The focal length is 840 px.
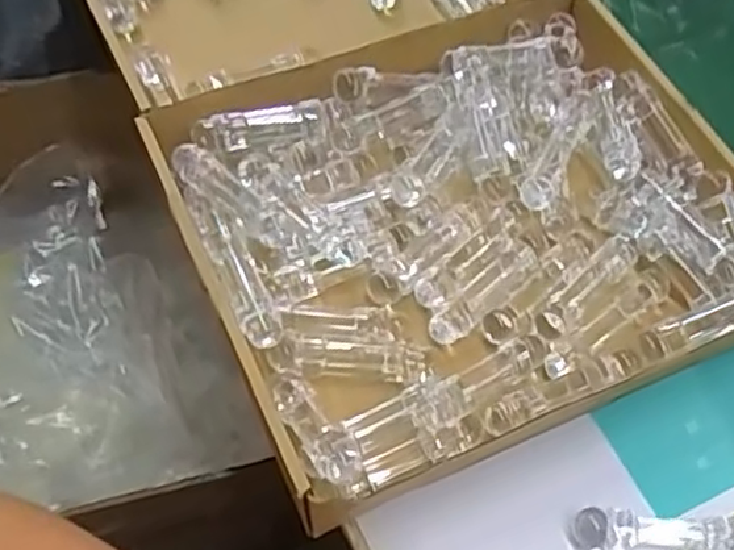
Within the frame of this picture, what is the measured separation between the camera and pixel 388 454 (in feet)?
1.445

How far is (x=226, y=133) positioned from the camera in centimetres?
54.5

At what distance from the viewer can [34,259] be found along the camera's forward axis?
2.435 ft

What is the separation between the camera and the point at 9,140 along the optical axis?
2.683 feet

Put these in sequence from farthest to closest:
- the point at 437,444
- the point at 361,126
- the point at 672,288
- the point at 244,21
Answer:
the point at 244,21, the point at 361,126, the point at 672,288, the point at 437,444

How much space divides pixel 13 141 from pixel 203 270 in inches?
17.31

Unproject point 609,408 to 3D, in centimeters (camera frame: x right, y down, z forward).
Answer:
(14.0, 7.7, 46.9)

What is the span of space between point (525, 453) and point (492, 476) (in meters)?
0.023

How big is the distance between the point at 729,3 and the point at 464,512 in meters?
0.501

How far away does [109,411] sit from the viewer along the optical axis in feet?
2.357

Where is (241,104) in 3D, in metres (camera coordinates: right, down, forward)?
(-0.076, -0.103, 0.548)

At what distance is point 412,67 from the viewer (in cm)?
58.2

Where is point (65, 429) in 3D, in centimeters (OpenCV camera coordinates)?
(-24.0, 12.6, 69.5)

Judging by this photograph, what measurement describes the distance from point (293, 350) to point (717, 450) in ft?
0.798

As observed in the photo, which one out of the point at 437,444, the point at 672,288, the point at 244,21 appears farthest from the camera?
the point at 244,21

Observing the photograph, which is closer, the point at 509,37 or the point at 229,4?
the point at 509,37

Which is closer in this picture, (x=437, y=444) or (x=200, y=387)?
(x=437, y=444)

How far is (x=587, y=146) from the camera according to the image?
562mm

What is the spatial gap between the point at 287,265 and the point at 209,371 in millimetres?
256

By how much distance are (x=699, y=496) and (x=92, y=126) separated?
2.103ft

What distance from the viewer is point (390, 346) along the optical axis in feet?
1.575

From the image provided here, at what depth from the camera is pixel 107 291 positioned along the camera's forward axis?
748 millimetres

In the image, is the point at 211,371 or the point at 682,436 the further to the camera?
the point at 211,371
